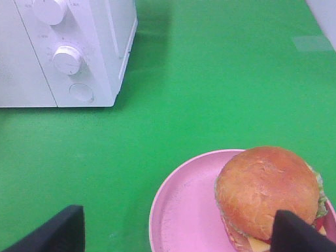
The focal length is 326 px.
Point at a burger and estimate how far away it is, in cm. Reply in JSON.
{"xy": [269, 200], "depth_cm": 30.2}
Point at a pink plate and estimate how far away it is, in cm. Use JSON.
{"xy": [181, 243], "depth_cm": 36.9}
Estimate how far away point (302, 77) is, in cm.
58.7
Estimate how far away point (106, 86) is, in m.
0.50
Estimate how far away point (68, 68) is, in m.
0.46
